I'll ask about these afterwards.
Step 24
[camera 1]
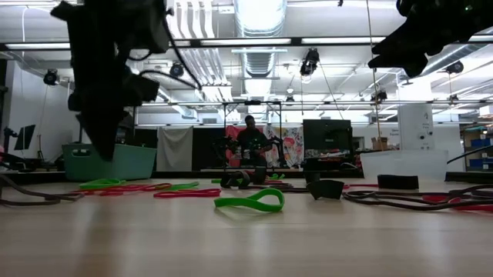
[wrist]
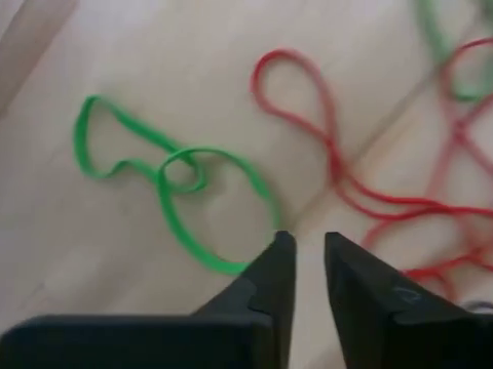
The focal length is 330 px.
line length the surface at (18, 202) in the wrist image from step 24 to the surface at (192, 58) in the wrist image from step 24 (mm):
119
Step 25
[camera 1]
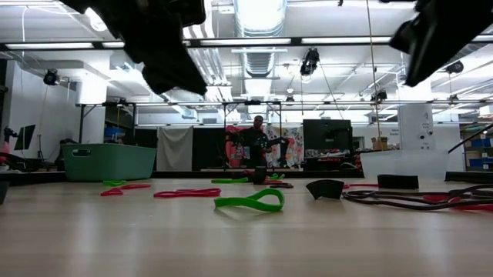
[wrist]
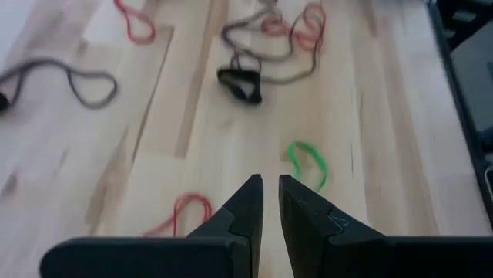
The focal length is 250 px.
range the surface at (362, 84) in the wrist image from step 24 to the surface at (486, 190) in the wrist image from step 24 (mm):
69
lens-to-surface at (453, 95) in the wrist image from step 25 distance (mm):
324
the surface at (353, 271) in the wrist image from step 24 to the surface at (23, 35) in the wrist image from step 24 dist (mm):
182
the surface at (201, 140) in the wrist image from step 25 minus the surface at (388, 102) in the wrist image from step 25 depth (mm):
-62
